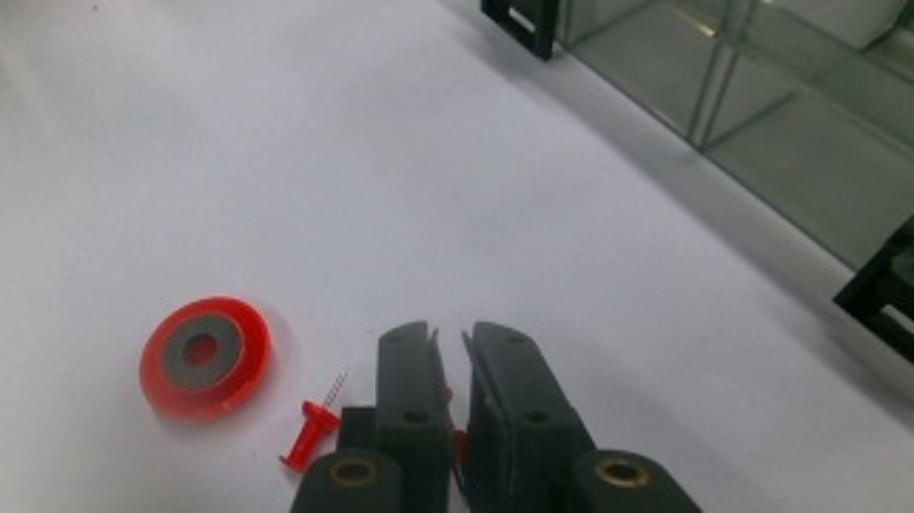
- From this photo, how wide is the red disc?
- 2.7 centimetres.
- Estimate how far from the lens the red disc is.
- 13.2 centimetres.
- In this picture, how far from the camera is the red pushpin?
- 12.3 centimetres.
